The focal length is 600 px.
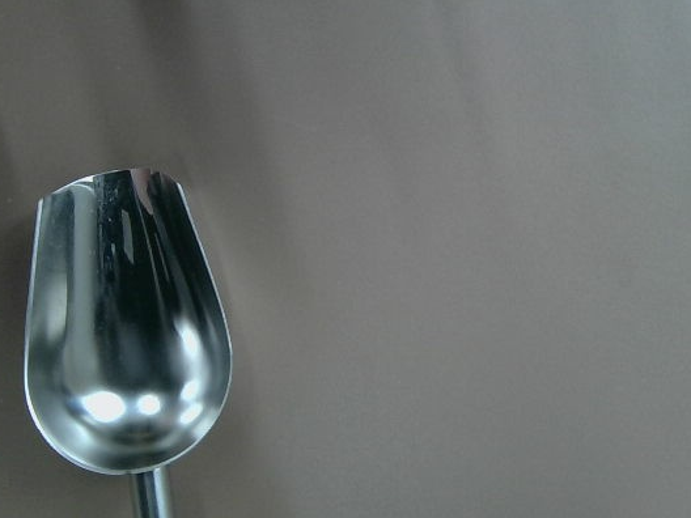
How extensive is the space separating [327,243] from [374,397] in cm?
9.0

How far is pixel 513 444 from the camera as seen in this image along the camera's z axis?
0.348m

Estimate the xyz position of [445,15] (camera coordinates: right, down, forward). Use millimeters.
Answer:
(55, -133, 326)

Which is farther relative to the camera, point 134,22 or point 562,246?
point 562,246

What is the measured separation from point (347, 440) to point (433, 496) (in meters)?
0.060

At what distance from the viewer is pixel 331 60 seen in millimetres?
325

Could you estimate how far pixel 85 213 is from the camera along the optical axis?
311 millimetres

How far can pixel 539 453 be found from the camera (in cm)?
34.9

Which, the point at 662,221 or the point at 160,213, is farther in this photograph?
the point at 662,221

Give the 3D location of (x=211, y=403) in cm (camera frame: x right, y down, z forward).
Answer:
(-6.6, 7.1, 30.1)

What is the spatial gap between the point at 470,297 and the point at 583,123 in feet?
0.381

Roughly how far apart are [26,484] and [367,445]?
0.187m

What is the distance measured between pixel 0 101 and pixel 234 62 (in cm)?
12.4

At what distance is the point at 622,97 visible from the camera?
0.334 metres

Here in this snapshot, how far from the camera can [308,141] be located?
328mm

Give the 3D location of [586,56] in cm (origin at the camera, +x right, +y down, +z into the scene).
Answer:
(13.4, -11.3, 33.1)

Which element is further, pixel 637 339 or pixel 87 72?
pixel 637 339

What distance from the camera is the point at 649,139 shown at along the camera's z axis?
1.105ft

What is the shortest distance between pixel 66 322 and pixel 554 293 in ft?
0.853

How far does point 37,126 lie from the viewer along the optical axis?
321 millimetres

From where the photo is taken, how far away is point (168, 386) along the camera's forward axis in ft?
1.027
